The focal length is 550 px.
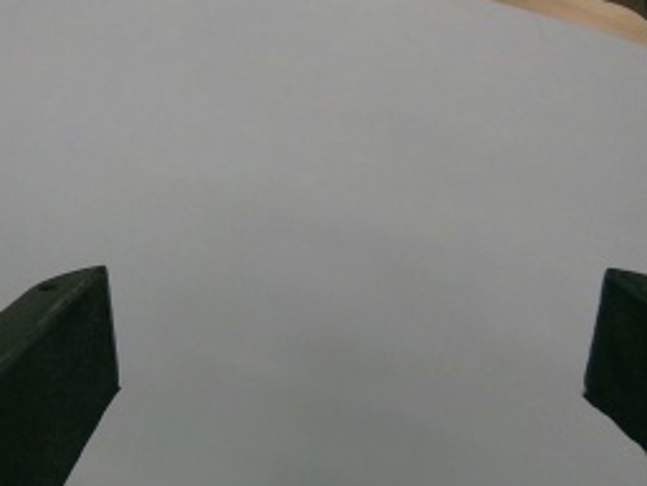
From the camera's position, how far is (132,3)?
0.881 feet

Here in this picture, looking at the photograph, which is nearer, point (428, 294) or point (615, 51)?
point (428, 294)

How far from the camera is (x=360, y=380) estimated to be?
0.16 metres

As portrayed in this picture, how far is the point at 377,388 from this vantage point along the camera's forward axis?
0.16m

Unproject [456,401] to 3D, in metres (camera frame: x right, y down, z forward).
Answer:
(0.039, 0.047, 0.162)

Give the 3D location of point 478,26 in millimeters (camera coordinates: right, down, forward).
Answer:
(86, -120, 310)

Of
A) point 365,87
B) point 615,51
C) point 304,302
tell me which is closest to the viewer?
point 304,302

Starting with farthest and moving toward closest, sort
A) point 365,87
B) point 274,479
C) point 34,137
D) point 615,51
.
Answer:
point 615,51 > point 365,87 > point 34,137 > point 274,479

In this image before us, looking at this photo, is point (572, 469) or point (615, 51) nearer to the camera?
point (572, 469)

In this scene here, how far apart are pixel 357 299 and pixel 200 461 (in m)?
0.07

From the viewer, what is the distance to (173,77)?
23.6cm

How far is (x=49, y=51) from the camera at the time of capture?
0.23 m

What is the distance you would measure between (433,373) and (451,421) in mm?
15

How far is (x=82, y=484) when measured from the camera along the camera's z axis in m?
0.13

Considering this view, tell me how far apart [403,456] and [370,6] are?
243mm

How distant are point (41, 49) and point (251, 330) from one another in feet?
0.54

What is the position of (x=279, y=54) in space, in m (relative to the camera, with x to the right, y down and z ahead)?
(-0.021, -0.089, 0.260)

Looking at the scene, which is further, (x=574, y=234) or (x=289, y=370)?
(x=574, y=234)

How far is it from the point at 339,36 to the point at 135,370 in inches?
7.81

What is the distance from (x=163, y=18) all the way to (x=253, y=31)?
0.145 ft

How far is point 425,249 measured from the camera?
0.649 feet

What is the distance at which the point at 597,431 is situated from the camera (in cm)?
16.4

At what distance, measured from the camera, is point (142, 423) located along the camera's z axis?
5.59 inches
